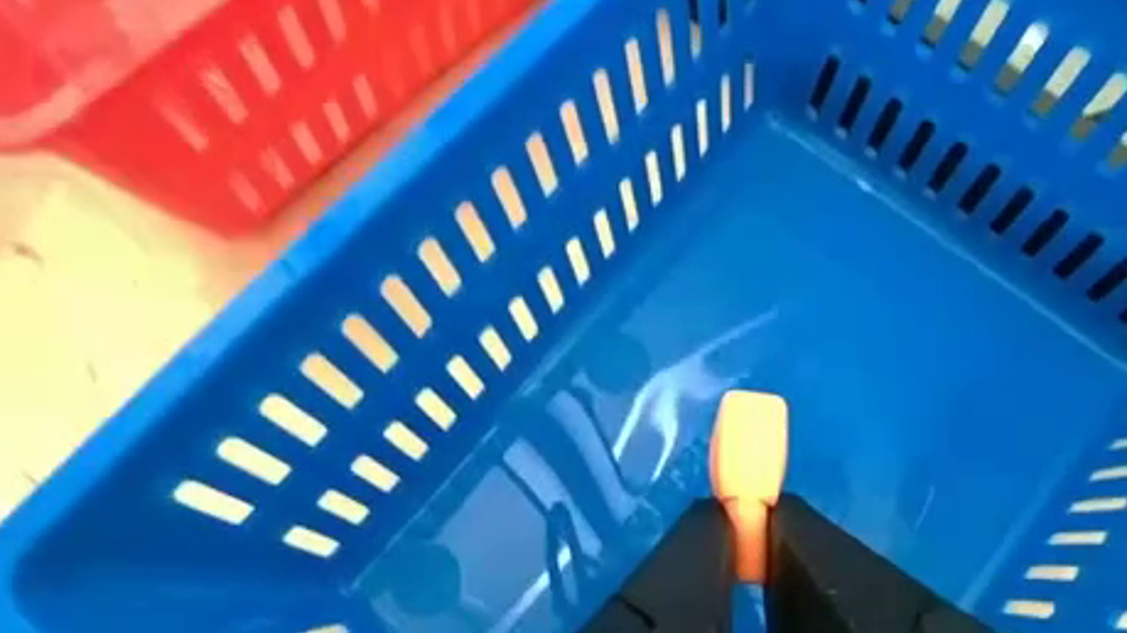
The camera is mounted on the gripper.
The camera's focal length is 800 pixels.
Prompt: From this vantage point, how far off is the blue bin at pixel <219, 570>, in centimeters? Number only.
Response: 10.8

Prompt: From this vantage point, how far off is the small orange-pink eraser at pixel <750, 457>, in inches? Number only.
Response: 4.2

